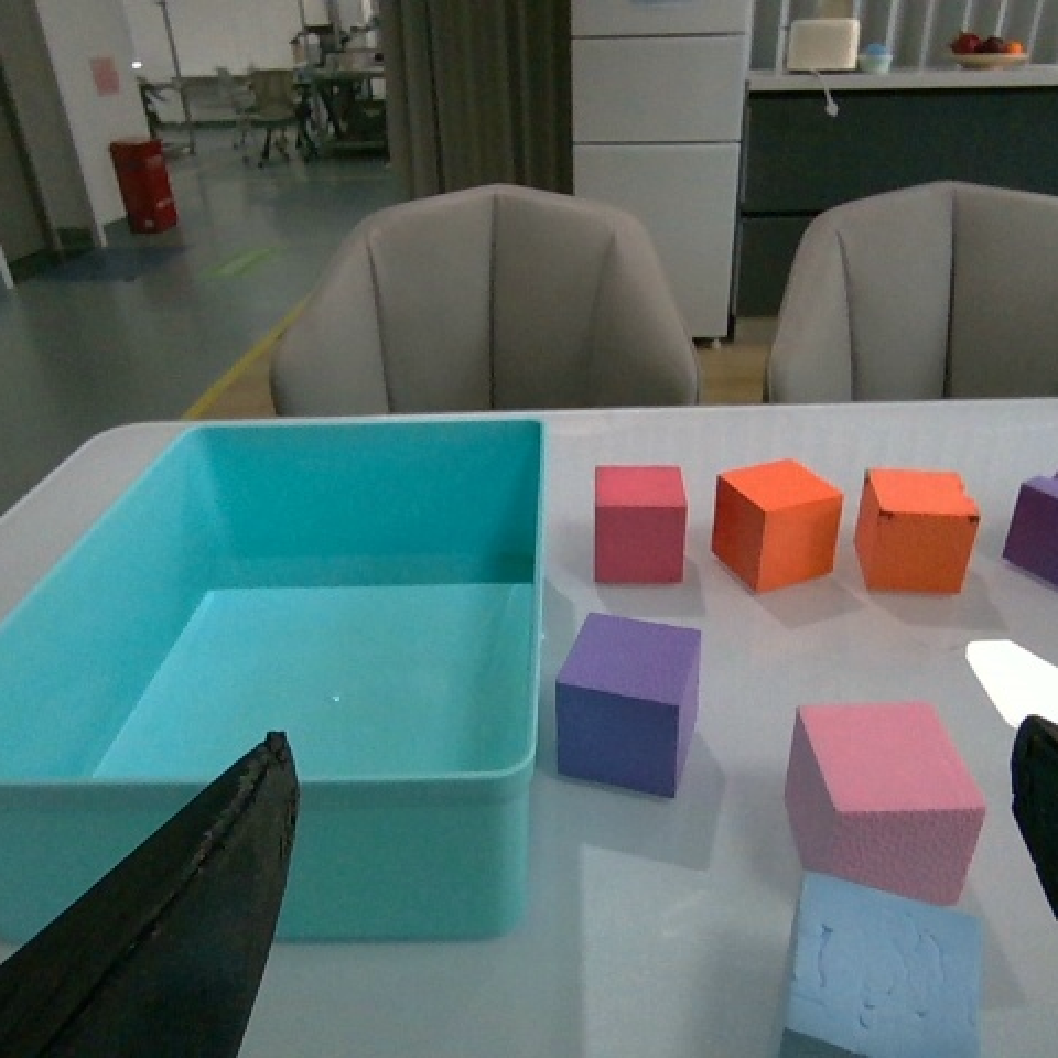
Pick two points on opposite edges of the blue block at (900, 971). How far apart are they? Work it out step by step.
Physical span ≈ 5.7 cm
Edges: (792, 960), (978, 979)
Span in the image = sqrt((978 - 792)^2 + (979 - 960)^2) = 187 px
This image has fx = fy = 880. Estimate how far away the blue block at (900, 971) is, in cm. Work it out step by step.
Distance = focal length * physical span / span in the image = 880 * 5.7 / 187 = 26.8 cm
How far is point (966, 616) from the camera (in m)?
0.545
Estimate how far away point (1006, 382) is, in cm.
103.9
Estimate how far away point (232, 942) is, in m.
0.083
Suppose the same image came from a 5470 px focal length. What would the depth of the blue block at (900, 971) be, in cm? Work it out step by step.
Distance = focal length * physical span / span in the image = 5470 * 5.7 / 187 = 166.7 cm
